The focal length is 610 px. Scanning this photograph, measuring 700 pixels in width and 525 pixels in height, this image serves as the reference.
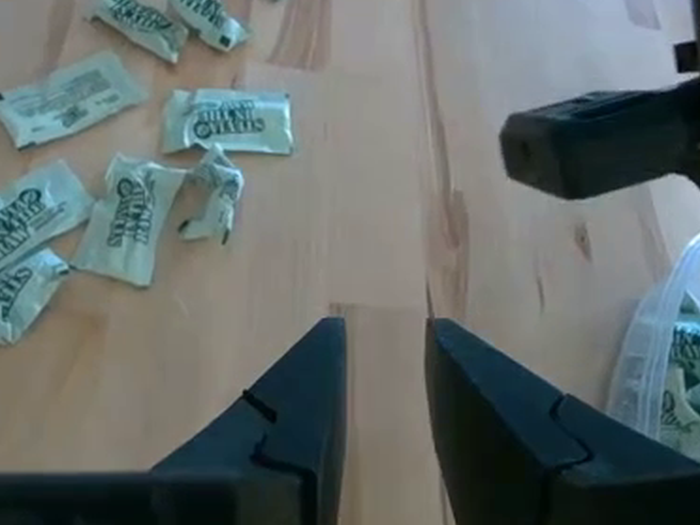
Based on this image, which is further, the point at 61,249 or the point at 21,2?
the point at 21,2

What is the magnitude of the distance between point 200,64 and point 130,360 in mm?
151

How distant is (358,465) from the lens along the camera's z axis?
9.22 inches

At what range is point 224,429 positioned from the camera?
6.6cm

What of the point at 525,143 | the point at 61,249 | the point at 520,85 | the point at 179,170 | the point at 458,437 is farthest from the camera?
the point at 520,85

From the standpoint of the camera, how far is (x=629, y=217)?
1.048 feet

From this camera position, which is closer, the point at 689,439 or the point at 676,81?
the point at 689,439

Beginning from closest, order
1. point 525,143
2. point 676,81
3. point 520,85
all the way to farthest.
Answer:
1. point 525,143
2. point 520,85
3. point 676,81

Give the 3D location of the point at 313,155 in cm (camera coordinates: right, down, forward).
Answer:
(-1.8, -5.1, 29.1)

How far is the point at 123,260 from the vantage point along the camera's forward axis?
24.4 centimetres

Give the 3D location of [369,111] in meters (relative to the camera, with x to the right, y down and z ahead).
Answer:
(0.010, -0.077, 0.310)

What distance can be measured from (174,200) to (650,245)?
0.23 meters

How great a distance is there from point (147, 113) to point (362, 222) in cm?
11.1

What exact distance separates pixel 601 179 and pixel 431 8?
0.23 meters

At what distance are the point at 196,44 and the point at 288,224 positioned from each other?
11.1cm

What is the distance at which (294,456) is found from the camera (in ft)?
0.20

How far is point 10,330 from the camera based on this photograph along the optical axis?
221 mm

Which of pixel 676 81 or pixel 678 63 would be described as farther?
pixel 676 81

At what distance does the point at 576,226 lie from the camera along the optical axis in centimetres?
30.9

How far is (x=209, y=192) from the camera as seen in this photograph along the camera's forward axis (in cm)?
26.5

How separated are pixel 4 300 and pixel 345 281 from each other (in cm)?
13.3

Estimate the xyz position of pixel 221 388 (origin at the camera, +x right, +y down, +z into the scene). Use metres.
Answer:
(-0.049, 0.048, 0.235)

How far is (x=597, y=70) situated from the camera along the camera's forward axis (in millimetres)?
364
